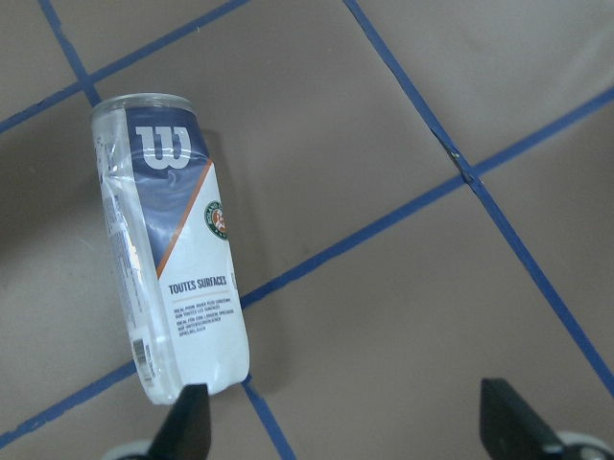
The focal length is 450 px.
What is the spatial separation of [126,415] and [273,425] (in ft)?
0.373

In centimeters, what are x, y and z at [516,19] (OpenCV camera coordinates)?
(18.1, -18.5, 38.6)

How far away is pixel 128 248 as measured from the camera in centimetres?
29.1

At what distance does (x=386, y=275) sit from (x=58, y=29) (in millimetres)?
364

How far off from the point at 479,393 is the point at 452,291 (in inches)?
3.05

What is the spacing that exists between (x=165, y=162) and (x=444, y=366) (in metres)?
0.255

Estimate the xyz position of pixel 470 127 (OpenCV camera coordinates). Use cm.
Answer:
(13.5, -8.6, 37.0)

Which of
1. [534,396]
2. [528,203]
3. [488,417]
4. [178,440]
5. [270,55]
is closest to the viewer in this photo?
[178,440]

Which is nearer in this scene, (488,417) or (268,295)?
(488,417)

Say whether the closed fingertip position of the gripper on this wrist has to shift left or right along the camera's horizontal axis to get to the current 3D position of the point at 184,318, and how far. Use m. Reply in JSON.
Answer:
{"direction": "left", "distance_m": 0.091}

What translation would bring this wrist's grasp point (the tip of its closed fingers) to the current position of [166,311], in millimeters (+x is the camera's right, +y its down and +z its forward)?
(-102, -7, 122)

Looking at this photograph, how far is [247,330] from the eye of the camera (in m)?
0.349

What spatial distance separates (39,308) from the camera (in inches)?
14.04

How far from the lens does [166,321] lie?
0.921ft

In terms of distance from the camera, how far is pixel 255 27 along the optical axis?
393mm

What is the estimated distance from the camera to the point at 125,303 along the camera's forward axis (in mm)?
293

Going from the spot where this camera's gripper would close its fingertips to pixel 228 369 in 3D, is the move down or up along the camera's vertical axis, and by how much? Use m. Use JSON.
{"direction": "down", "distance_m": 0.032}

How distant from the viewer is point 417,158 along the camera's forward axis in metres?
0.367

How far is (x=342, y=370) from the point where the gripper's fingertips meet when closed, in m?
0.187

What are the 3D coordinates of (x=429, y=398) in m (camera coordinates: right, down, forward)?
(0.091, 0.126, 0.335)

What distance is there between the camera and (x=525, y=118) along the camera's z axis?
370 mm

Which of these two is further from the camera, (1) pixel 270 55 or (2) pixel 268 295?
(1) pixel 270 55

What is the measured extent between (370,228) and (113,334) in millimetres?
221

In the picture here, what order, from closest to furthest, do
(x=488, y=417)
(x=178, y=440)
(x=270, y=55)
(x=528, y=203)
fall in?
(x=178, y=440), (x=488, y=417), (x=528, y=203), (x=270, y=55)

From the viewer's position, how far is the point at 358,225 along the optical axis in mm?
359

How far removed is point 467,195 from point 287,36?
0.677 feet
